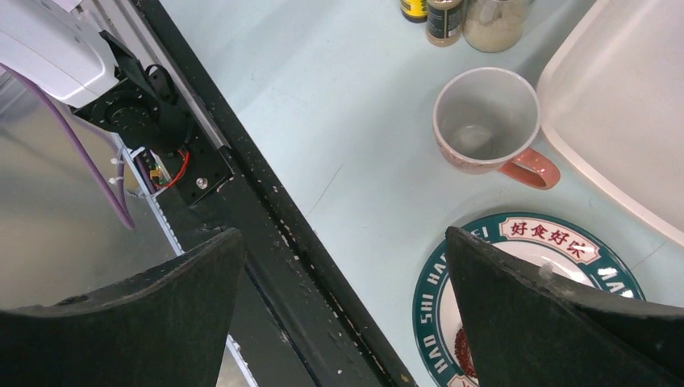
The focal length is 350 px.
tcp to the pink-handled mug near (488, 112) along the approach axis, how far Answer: 0.189 metres
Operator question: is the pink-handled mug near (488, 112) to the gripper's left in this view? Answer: no
